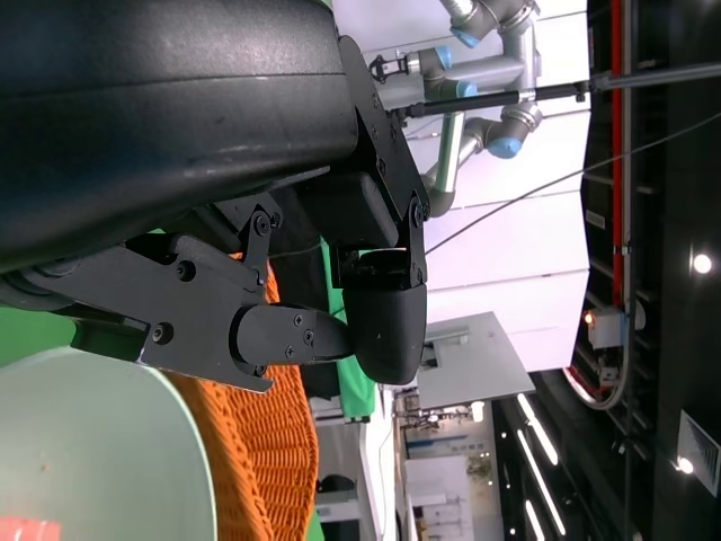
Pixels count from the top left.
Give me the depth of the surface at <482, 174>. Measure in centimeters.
204.9 cm
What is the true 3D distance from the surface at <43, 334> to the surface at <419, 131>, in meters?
1.865 m
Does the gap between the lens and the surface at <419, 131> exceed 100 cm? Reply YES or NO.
YES
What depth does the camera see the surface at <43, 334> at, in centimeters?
27.2 cm
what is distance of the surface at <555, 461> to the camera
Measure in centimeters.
551.3 cm
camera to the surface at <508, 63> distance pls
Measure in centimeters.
159.9 cm
